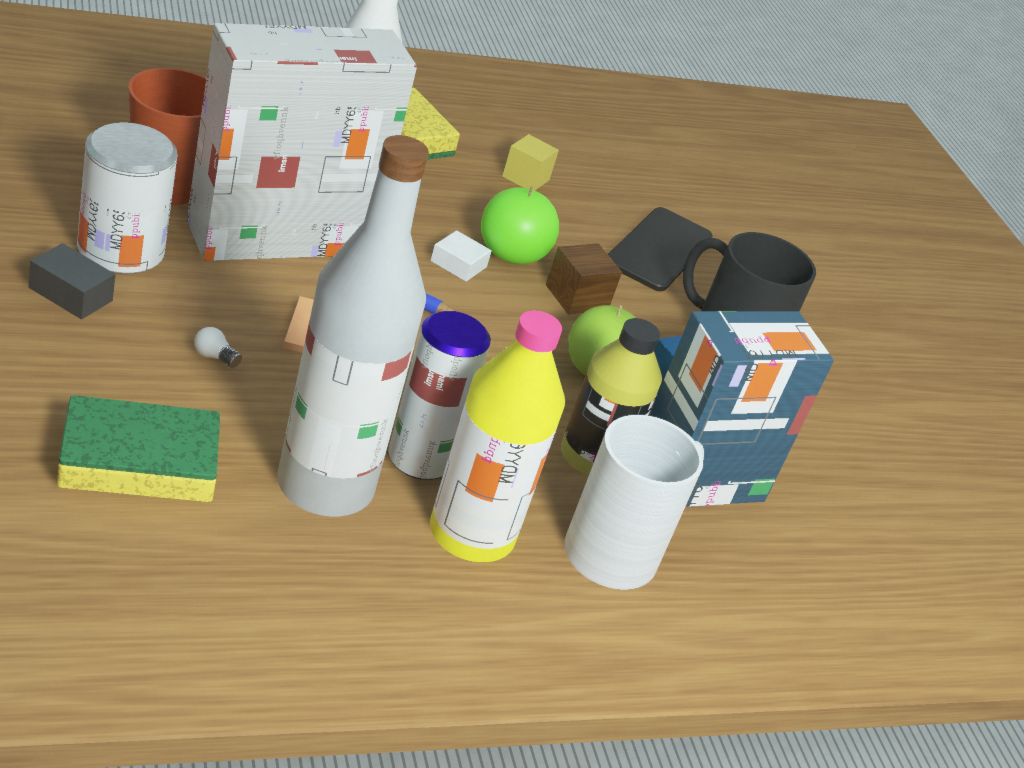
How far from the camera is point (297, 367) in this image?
1.249 meters

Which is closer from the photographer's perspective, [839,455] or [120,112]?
[839,455]

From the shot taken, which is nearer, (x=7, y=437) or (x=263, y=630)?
(x=263, y=630)

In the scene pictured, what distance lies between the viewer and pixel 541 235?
1.409 metres

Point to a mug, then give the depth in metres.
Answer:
[630,504], 1.090 metres

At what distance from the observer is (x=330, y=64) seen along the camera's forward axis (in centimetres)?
124.5

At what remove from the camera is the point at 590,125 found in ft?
5.595

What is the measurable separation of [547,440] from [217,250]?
41.6 cm

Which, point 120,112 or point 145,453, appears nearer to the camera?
point 145,453

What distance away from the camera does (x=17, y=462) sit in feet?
3.570

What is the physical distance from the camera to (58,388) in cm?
115.8

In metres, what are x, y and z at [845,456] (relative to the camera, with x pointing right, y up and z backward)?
(0.299, -0.065, -1.344)

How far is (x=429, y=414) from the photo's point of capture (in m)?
1.135

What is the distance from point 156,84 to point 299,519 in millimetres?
481

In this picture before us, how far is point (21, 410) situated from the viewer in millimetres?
1130

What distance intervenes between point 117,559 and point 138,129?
15.89 inches

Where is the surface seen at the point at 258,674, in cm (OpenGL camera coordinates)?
(-16.8, -19.3, -99.6)

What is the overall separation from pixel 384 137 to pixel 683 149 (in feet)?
1.668
